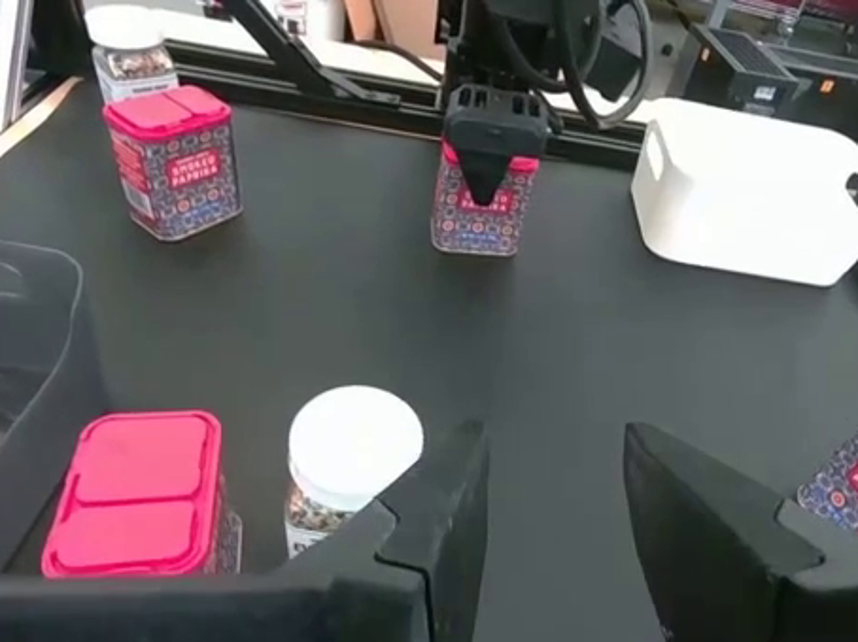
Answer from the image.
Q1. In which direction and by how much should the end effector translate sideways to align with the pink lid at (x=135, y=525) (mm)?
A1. About 127 mm left, I think.

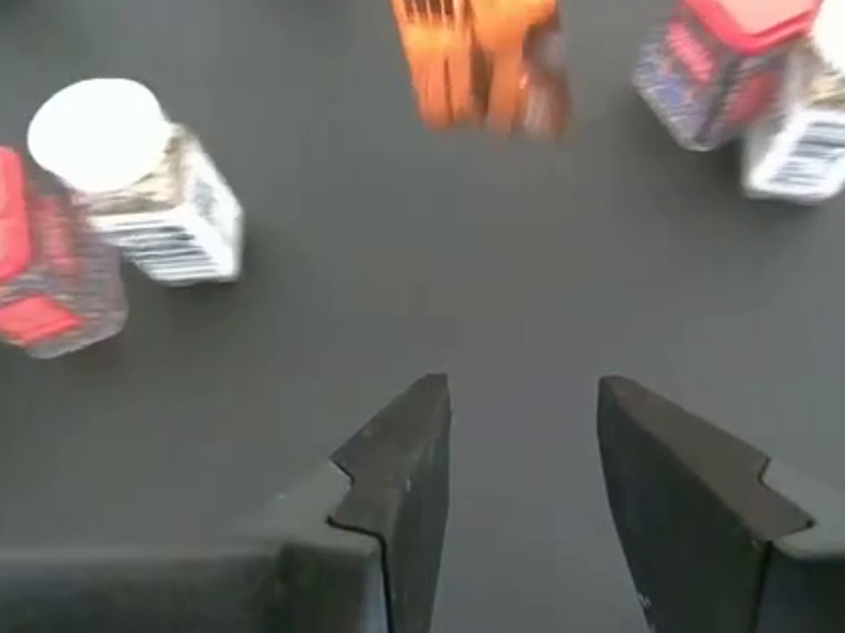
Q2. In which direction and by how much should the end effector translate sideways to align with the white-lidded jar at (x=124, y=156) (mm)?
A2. About 135 mm left, I think.

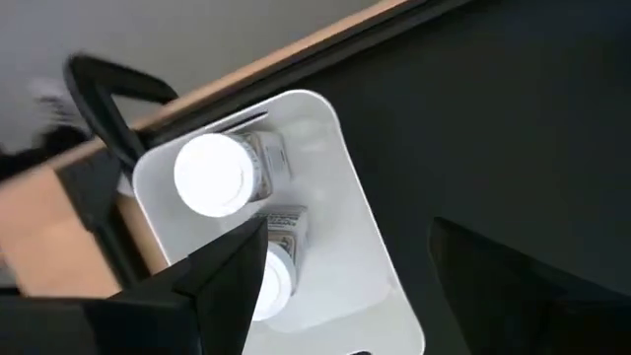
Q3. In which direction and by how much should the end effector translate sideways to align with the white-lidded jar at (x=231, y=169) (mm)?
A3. About 55 mm left, I think.

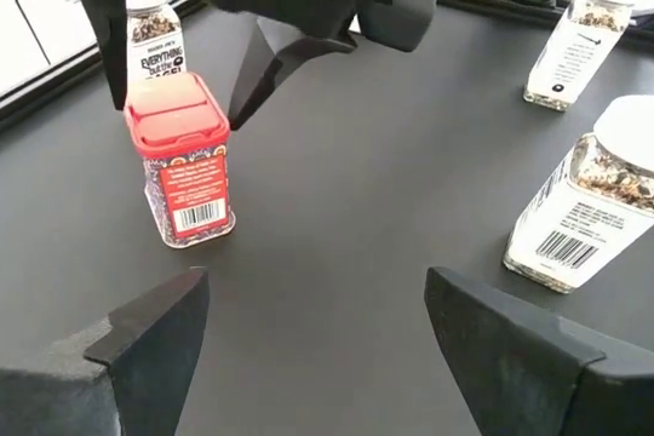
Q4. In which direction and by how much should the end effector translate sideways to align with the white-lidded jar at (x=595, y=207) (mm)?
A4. About 146 mm right, I think.

